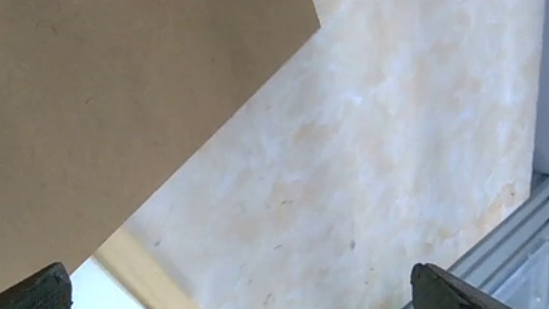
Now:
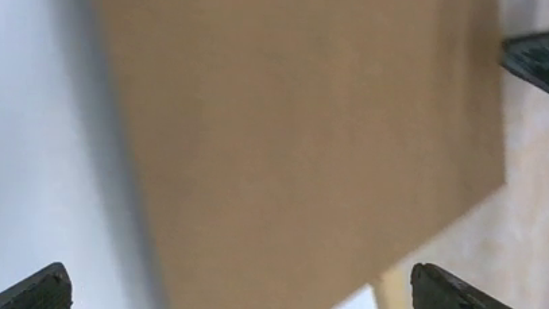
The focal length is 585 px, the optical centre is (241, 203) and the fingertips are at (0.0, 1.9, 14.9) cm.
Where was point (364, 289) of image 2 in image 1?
[93, 269]
